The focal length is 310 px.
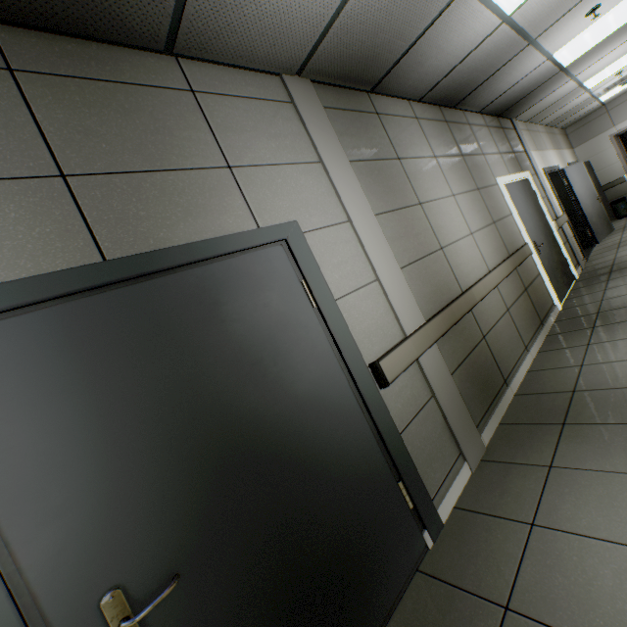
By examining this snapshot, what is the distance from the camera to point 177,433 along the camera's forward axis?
4.24ft

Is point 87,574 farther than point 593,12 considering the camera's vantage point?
No

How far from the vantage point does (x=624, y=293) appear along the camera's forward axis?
4203mm

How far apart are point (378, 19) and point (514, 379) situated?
3.35 meters

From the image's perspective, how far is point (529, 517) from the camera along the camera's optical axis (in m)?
1.82

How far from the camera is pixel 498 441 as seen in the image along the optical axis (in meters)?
2.57

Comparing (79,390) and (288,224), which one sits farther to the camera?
(288,224)

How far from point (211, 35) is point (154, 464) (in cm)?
224

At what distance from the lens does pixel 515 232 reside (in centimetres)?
455

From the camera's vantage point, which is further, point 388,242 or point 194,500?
point 388,242

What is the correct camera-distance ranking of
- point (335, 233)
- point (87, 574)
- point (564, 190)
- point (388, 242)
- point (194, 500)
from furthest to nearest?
point (564, 190), point (388, 242), point (335, 233), point (194, 500), point (87, 574)

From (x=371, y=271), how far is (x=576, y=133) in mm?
12239

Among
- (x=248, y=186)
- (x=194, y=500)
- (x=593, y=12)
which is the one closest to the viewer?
(x=194, y=500)

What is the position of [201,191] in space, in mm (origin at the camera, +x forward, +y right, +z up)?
(1684, -602, 655)

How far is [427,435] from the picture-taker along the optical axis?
7.29 ft

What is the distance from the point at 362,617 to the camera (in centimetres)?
155

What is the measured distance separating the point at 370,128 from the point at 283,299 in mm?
2110

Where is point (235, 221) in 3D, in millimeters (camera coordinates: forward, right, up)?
(1760, -437, 514)

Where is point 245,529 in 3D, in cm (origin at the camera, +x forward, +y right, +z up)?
(134, -29, -93)

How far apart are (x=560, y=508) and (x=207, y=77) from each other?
3.28 metres

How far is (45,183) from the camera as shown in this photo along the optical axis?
4.17 feet

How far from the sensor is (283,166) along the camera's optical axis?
2105mm

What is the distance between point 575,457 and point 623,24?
602 centimetres
